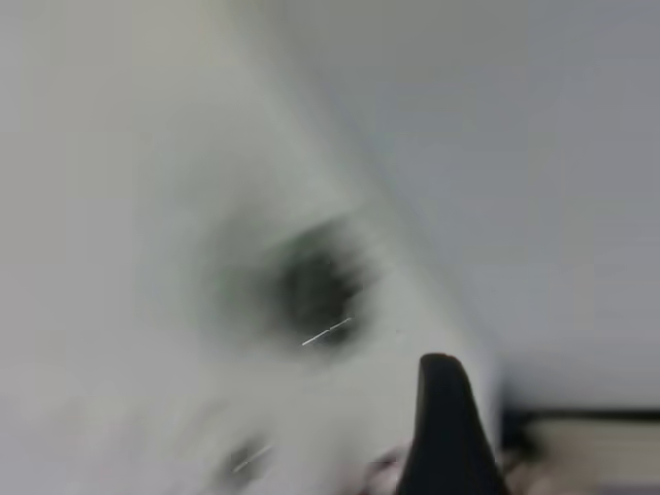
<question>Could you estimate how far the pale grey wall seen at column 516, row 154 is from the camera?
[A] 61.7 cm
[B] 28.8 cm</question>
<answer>A</answer>
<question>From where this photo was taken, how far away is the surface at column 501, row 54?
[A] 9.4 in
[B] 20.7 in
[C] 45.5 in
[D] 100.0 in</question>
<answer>B</answer>
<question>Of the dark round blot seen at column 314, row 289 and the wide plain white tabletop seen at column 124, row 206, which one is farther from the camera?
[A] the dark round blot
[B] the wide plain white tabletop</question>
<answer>A</answer>
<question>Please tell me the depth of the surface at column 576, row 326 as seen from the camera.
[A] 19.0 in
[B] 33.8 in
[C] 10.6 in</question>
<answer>B</answer>
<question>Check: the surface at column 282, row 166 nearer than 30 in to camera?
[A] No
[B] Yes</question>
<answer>B</answer>
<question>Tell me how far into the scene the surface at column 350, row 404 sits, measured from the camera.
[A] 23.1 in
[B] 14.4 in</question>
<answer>A</answer>
